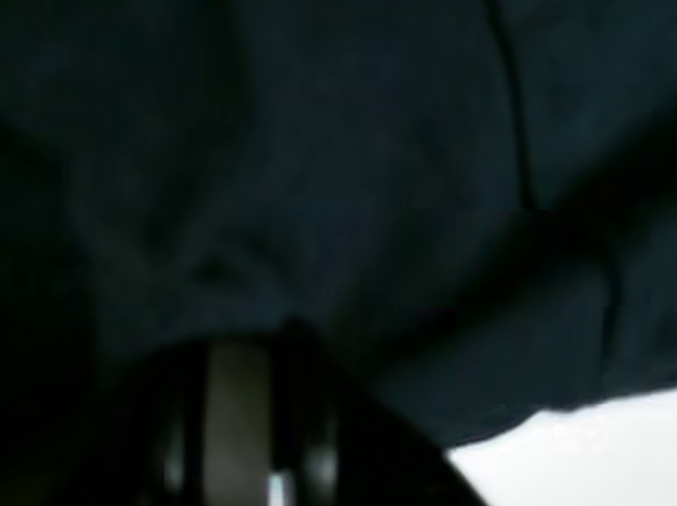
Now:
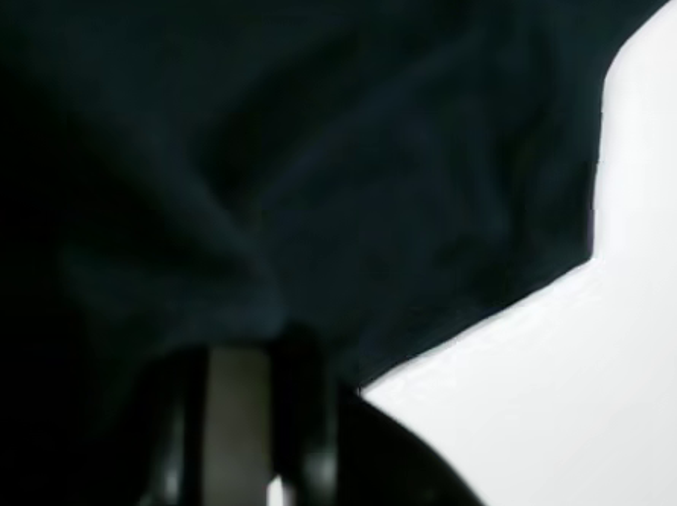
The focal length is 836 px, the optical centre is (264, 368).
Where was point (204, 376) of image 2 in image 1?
on the gripper
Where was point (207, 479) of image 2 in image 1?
on the gripper
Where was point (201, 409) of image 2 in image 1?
on the gripper
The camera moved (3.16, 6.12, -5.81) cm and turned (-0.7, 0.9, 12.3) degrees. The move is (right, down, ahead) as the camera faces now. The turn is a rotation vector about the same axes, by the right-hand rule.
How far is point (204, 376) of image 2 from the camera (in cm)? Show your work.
Same point in image 1: it moves with the camera, so can't triangulate
Depth by eye ≈ 9.9 cm
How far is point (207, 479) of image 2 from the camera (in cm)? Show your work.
Same point in image 1: it moves with the camera, so can't triangulate
Depth by eye ≈ 9.3 cm
